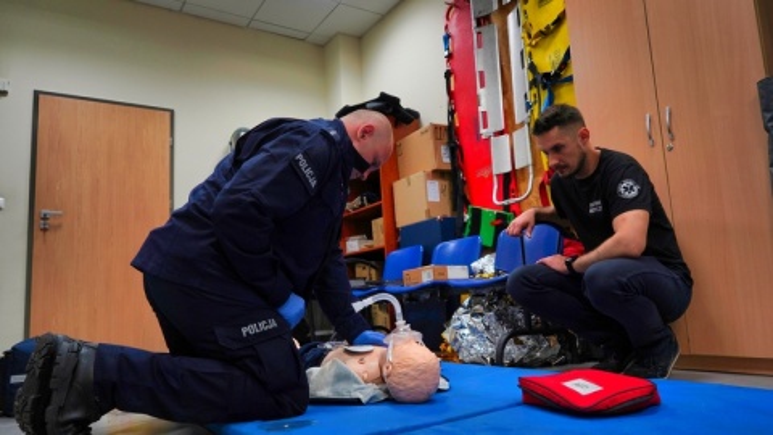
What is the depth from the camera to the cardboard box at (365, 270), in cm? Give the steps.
Edge pixels: (353, 269), (381, 276)
Physical span parallel to the image plane ≈ 25.0 cm
Apparent span = √((381 − 353)² + (276 − 269)²) = 29 px
Focal length ≈ 530 px
Distance from the camera = focal length × physical span ÷ apparent span = 530 × 25.0 ÷ 29 = 456.9 cm
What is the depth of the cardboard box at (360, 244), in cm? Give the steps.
Edge pixels: (345, 247), (373, 241)
Physical span parallel to the image plane ≈ 26.1 cm
Apparent span = √((373 − 345)² + (247 − 241)²) = 29 px
Distance from the camera = focal length × physical span ÷ apparent span = 530 × 26.1 ÷ 29 = 477.0 cm
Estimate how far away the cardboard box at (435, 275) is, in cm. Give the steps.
Edge pixels: (402, 277), (468, 269)
Physical span parallel to the image plane ≈ 38.2 cm
Apparent span = √((468 − 402)² + (277 − 269)²) = 66 px
Distance from the camera = focal length × physical span ÷ apparent span = 530 × 38.2 ÷ 66 = 306.8 cm
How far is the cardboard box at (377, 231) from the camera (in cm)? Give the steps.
Edge pixels: (377, 217), (378, 245)
Physical span parallel to the image plane ≈ 24.0 cm
Apparent span = √((378 − 377)² + (245 − 217)²) = 28 px
Distance from the camera = focal length × physical span ÷ apparent span = 530 × 24.0 ÷ 28 = 454.3 cm
